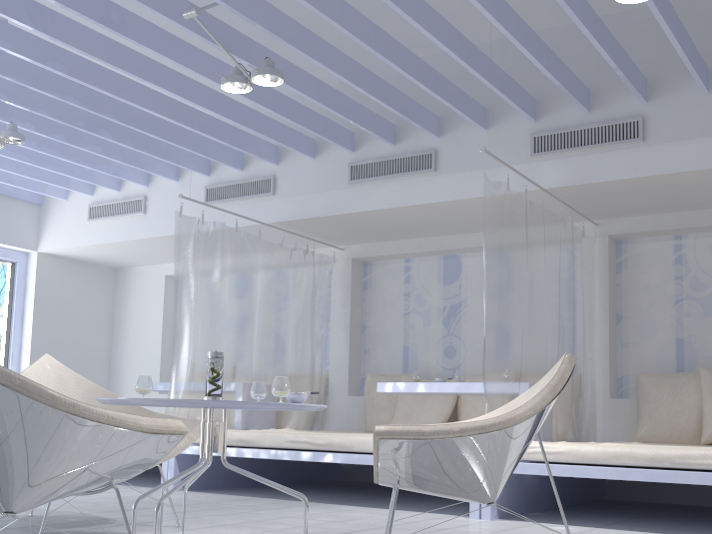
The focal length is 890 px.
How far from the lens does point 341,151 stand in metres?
6.64

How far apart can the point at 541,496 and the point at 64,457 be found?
351 centimetres

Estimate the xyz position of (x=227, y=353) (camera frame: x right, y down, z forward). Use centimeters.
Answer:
(-92, 62, 631)

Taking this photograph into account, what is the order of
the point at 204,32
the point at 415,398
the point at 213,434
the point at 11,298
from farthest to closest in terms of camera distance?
the point at 11,298
the point at 415,398
the point at 204,32
the point at 213,434

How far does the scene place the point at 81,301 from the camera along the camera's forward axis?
875 cm

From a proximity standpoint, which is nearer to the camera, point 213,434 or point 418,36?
point 213,434

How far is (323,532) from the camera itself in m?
3.78

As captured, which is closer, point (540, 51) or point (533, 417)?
point (533, 417)

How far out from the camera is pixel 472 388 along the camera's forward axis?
18.1 ft

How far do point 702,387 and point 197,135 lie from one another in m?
3.99

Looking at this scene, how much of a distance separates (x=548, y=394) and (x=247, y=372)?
371 centimetres

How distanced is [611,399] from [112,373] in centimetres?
509

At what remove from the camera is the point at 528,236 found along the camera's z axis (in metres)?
5.35

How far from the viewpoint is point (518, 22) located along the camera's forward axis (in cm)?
469

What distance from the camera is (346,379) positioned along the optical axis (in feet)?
24.5

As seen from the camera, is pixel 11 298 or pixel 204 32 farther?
pixel 11 298

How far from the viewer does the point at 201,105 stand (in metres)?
5.69

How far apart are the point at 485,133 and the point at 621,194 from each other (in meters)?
0.97

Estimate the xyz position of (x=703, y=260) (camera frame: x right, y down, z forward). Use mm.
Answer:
(2444, -46, 6301)

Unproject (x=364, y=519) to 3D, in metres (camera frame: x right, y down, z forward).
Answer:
(0.04, 1.26, 4.35)

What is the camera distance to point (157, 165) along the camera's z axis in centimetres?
730

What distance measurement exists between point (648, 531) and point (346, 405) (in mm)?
3534

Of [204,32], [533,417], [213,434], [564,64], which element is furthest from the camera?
[564,64]
